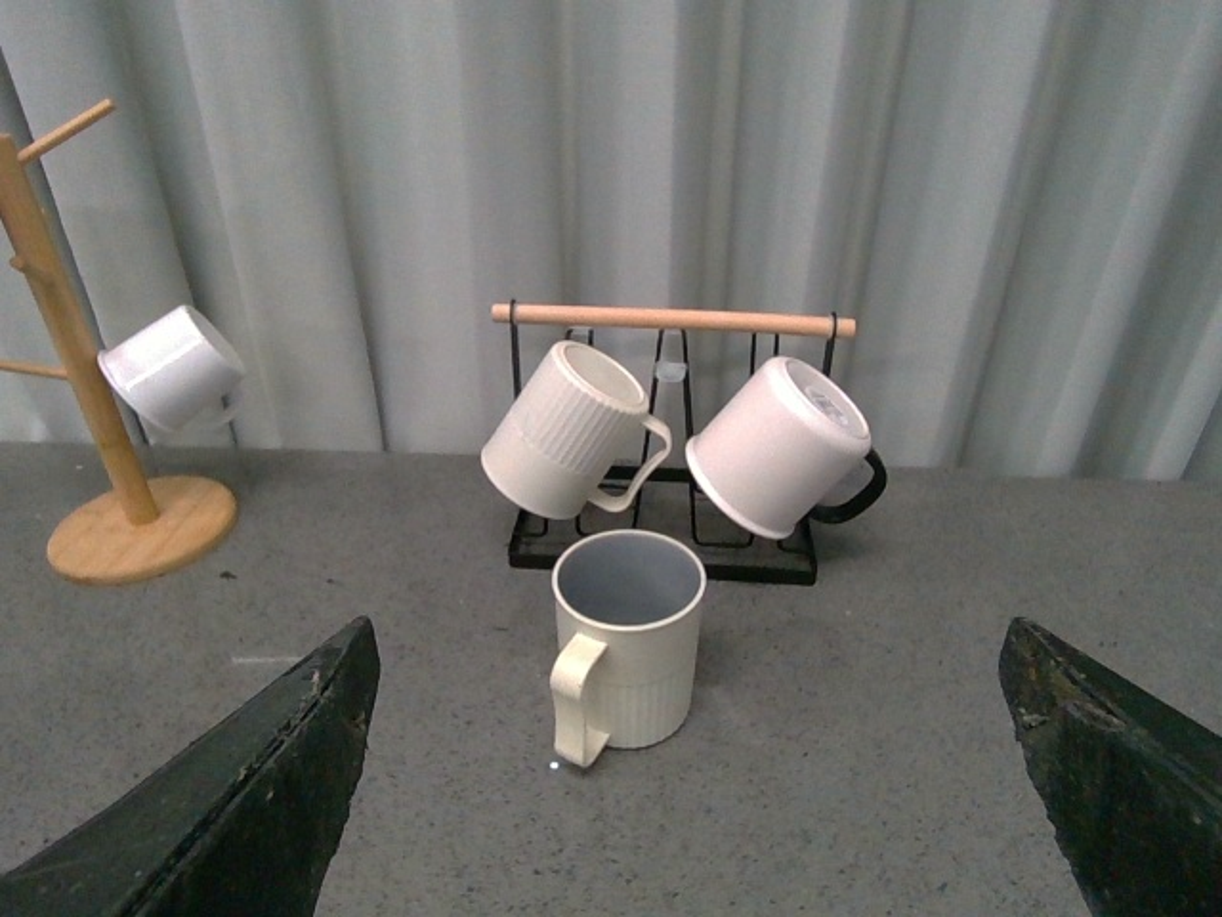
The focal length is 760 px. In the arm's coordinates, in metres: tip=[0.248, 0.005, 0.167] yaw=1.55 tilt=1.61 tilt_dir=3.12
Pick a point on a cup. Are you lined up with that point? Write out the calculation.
Cup: at (629, 640)
Spot straight below the gripper: below the image
Gap right in the image ≈ -0.004 m
Gap up in the image ≈ 0.216 m
Image right, in the arm's axes = (cos(yaw), sin(yaw)) = (cos(1.55), sin(1.55)) = (0.021, 1.000)
Image up, in the arm's axes = (-sin(yaw), cos(yaw)) = (-1.000, 0.021)
Move = gap right * image right + gap up * image up = -0.004 * (0.021, 1.000) + 0.216 * (-1.000, 0.021) = (-0.216, 0.001) m
Target = tip + move = (0.248, 0.005) + (-0.216, 0.001) = (0.032, 0.006) m
Length of the move = sqrt((-0.216)^2 + 0.001^2) = 0.216 m
Lined up (within 0.02 m)? 0.216 >= 0.02, so no
